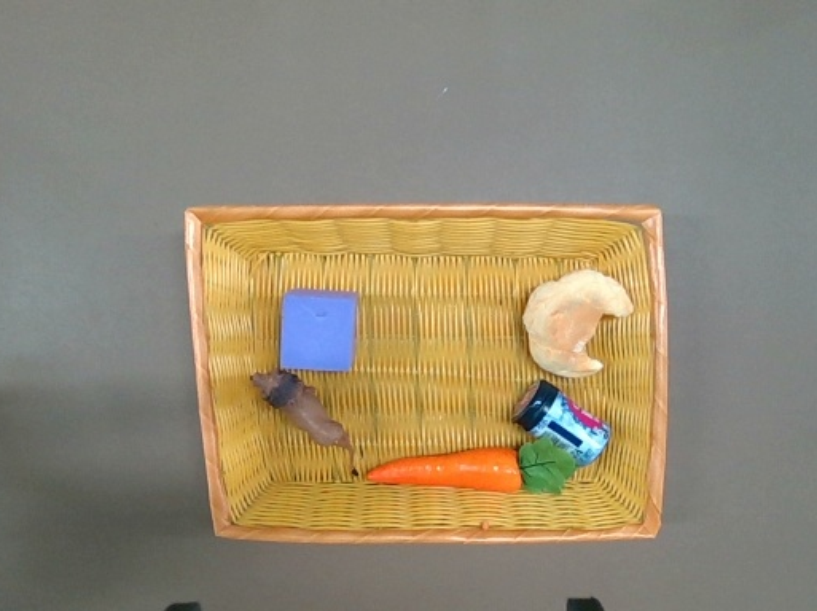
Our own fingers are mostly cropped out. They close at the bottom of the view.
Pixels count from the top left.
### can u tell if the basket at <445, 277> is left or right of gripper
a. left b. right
b

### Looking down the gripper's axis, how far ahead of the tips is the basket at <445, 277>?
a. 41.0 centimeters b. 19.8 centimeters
a

